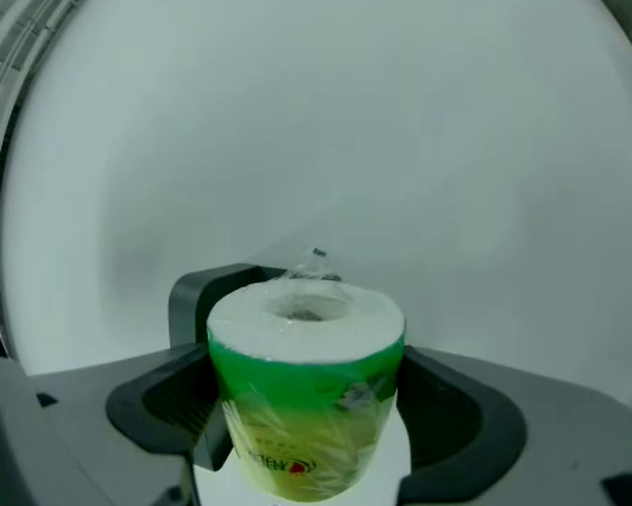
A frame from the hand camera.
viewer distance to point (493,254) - 156 mm.
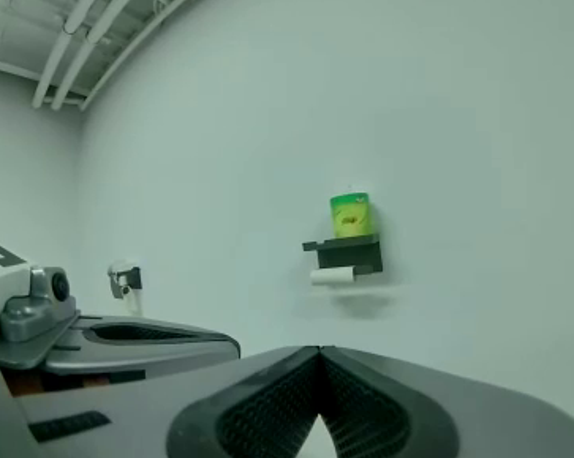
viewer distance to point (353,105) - 587 mm.
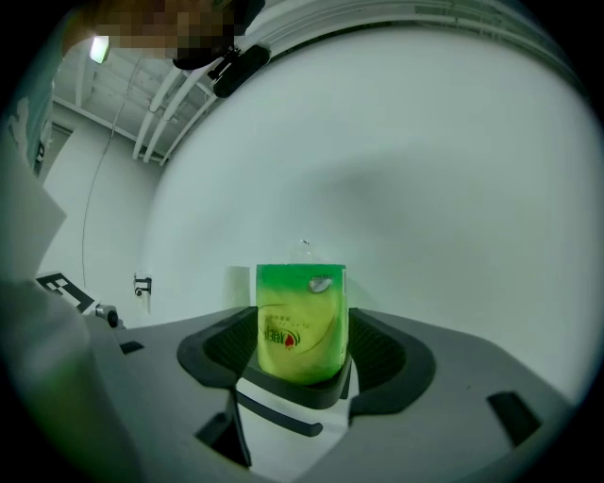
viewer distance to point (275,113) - 308 mm.
